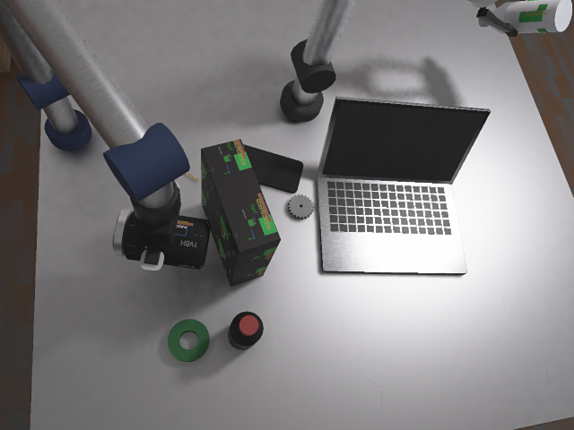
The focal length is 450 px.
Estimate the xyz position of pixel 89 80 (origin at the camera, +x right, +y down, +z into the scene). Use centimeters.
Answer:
(-20.0, -13.6, 45.8)

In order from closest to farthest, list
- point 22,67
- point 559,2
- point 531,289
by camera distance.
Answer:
point 22,67
point 559,2
point 531,289

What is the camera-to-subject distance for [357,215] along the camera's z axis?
935 mm

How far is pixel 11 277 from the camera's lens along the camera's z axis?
4.978 feet

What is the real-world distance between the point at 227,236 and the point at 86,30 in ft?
2.090

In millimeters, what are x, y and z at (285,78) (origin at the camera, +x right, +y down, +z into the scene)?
(-3, -316, 1047)

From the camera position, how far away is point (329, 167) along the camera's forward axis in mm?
934

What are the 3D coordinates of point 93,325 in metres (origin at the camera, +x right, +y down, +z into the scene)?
(-0.334, 0.191, 0.784)

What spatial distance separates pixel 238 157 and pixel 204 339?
325 mm

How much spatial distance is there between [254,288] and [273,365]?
0.475ft

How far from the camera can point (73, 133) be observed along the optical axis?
87.0 centimetres

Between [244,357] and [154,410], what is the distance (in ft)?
0.554

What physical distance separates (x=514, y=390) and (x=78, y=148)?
964 mm

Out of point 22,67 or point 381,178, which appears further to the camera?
point 381,178

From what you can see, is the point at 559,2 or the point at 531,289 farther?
the point at 531,289

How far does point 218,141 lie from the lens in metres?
0.957

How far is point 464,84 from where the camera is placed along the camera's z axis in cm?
113.4

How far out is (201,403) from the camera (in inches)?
30.21

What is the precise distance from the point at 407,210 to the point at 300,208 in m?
0.230

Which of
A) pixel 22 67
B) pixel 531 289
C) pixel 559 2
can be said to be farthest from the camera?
pixel 531 289

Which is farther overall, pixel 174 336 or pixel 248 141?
pixel 248 141

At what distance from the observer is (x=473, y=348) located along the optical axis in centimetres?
88.4

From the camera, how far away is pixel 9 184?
163.0 cm
